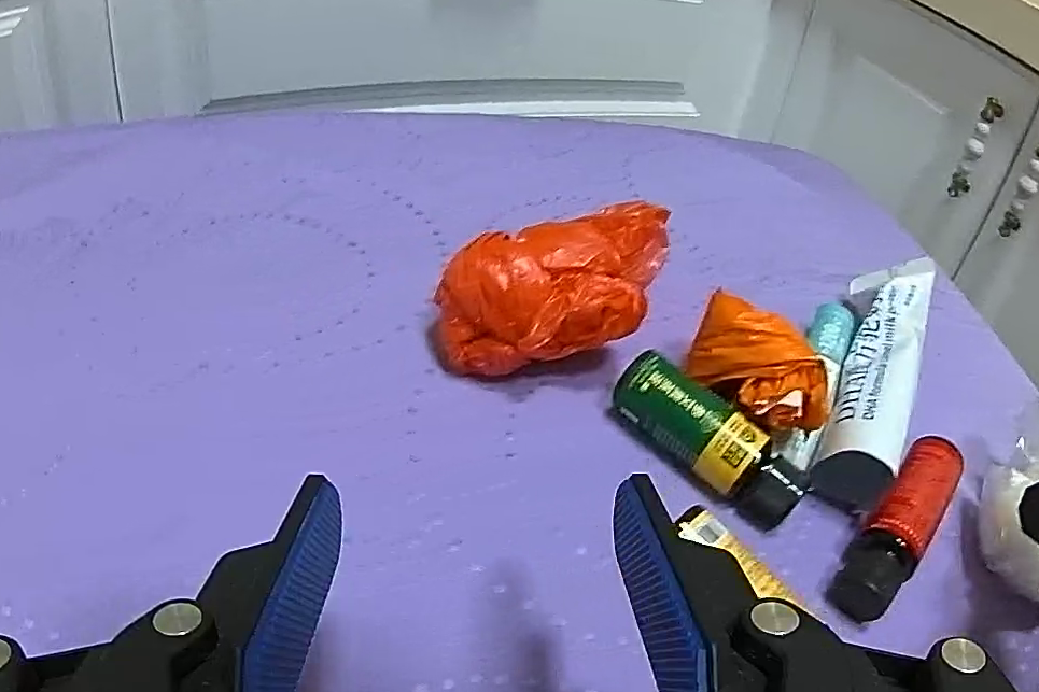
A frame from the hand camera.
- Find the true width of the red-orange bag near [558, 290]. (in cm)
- It's about 4.5 cm across.
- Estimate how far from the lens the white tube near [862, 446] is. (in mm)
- The depth is 180 mm.
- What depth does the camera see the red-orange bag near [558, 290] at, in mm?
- Looks like 210 mm.
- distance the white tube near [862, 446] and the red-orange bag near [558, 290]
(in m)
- They're about 0.110 m apart.
